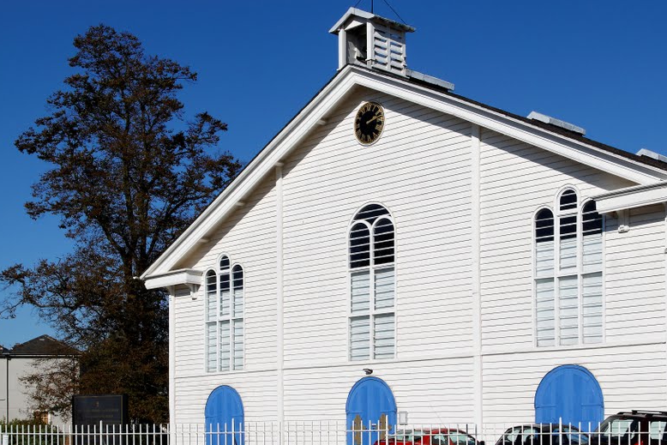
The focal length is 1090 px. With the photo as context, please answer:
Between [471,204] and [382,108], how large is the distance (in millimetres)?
3952

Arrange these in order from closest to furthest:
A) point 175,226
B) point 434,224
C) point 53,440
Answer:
point 53,440 < point 434,224 < point 175,226

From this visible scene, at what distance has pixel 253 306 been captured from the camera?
3066cm

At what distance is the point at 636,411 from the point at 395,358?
7.83 m

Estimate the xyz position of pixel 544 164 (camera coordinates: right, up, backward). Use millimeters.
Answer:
(4770, 1317, -24743)

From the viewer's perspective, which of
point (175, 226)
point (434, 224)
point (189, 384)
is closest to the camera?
point (434, 224)

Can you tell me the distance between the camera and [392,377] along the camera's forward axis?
2712 cm

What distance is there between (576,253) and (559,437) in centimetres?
763

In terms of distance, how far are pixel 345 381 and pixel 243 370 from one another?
3.83m

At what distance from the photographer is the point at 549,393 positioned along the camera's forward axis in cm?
2398

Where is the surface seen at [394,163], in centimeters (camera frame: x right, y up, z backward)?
(155, 150, -2776)

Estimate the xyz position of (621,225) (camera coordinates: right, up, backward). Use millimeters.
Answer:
(6083, -71, -23154)

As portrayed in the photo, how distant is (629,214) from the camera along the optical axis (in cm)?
2318

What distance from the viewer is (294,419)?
29119 millimetres

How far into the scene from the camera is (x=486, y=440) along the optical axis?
80.8 feet

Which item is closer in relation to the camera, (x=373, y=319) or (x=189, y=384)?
(x=373, y=319)

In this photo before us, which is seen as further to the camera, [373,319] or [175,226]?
[175,226]

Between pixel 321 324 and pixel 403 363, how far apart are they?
9.69 ft

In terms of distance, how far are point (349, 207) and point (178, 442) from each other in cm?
860

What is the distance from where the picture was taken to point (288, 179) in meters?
30.3

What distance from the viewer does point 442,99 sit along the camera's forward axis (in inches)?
1029

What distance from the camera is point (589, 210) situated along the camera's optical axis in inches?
942

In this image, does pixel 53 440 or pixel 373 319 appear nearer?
pixel 53 440
